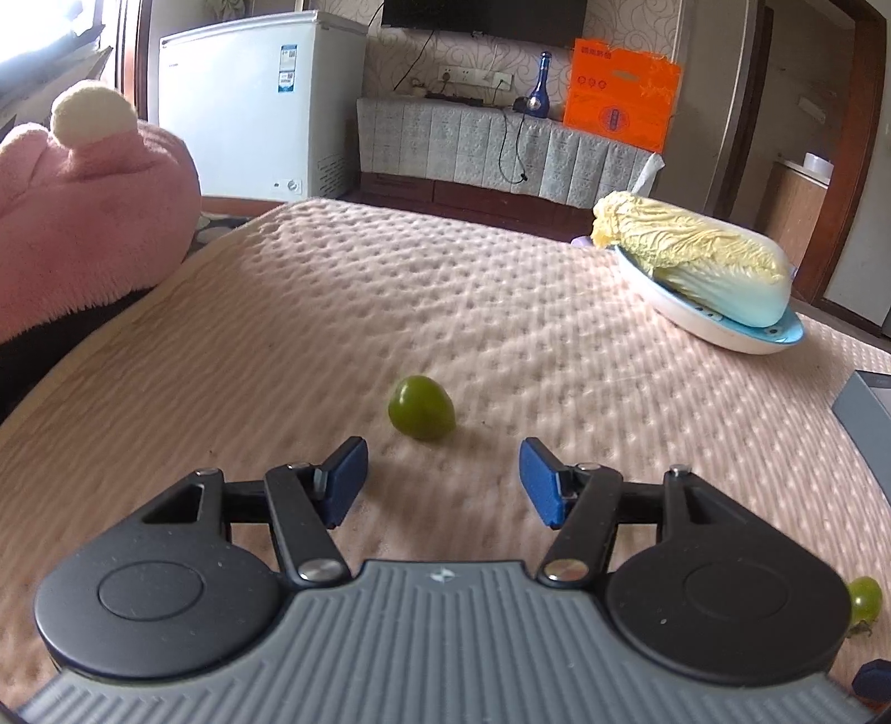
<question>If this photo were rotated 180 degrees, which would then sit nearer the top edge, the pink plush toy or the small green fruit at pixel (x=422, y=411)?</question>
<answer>the small green fruit</answer>
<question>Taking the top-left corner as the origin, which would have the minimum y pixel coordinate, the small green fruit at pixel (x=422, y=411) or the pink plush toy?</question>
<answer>the pink plush toy</answer>
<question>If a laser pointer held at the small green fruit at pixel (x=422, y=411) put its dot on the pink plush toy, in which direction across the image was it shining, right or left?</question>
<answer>left</answer>
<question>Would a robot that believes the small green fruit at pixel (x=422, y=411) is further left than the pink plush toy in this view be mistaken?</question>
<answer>yes</answer>
